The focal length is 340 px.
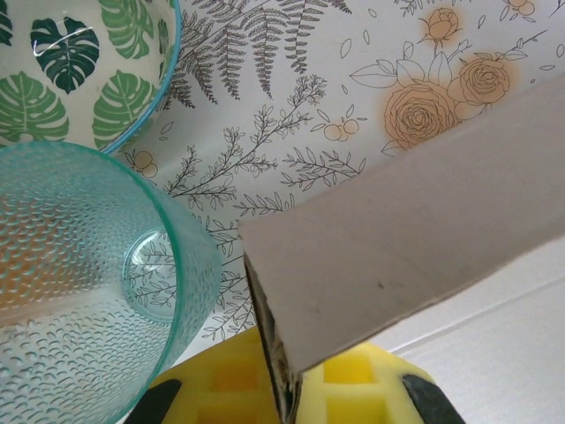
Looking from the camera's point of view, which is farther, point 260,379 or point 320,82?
point 320,82

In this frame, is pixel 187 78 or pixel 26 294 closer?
pixel 26 294

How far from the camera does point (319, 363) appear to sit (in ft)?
0.228

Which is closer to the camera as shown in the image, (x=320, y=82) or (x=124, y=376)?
(x=124, y=376)

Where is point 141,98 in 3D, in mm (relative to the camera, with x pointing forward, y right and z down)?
(184, -77, -61)

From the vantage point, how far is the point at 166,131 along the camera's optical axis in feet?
0.628

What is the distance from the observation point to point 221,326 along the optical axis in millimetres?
177

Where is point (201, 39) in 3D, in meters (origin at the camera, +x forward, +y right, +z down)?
(0.197, -0.048, -0.100)

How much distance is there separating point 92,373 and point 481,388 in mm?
173

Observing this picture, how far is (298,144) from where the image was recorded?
0.187 m

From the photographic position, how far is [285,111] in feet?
0.622

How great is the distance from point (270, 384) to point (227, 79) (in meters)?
0.171

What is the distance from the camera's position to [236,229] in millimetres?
183

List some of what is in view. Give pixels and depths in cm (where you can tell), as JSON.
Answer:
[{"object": "clear teal cup", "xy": [79, 283]}, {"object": "leaf-patterned bowl", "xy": [79, 71], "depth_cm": 18.7}]

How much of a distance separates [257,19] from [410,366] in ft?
0.646

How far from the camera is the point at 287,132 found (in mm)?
188

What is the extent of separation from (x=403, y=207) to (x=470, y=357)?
0.081m

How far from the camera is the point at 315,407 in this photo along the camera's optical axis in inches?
2.18
